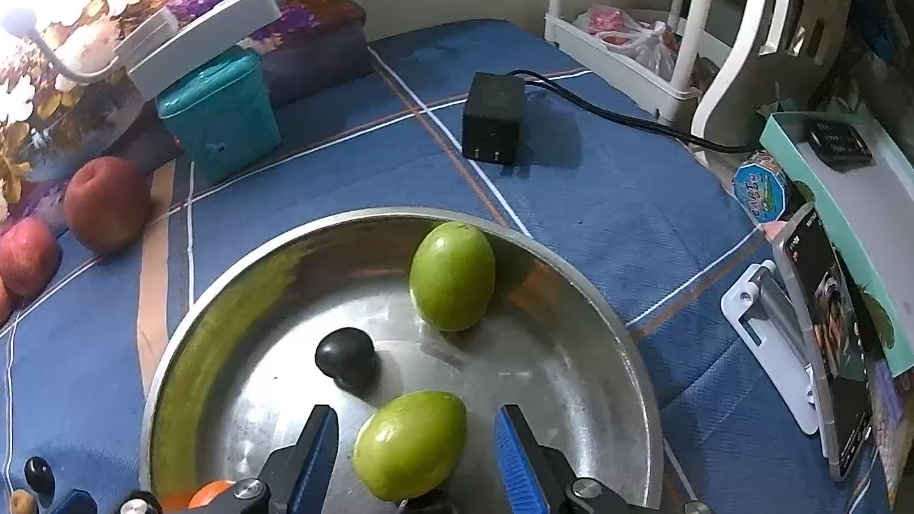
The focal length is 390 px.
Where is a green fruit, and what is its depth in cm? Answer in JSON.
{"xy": [409, 447], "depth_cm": 14.2}
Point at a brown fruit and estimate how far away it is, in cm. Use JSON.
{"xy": [107, 204], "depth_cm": 22.3}
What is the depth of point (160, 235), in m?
0.255
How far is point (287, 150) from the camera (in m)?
0.284
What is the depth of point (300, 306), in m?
0.209
